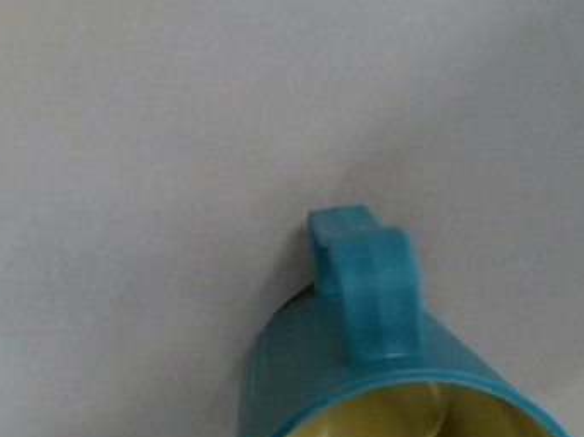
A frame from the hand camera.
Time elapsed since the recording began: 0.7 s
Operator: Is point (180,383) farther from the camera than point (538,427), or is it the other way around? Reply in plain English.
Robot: Comparing how far point (180,383) and point (538,427) are from the camera, the farther is point (180,383).
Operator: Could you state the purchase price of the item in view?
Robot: The photo cannot show that.
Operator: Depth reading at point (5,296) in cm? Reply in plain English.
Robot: The depth at point (5,296) is 21.7 cm.
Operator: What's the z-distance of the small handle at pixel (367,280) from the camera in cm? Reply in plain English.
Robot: Looking through the camera, the small handle at pixel (367,280) is about 13.9 cm away.
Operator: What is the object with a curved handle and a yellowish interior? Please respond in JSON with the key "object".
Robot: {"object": "mug"}
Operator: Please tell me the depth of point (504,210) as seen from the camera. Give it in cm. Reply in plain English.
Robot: The depth of point (504,210) is 21.7 cm.
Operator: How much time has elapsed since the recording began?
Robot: 0.7 s
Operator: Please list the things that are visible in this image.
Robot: A blue-green mug, a plain pale surface
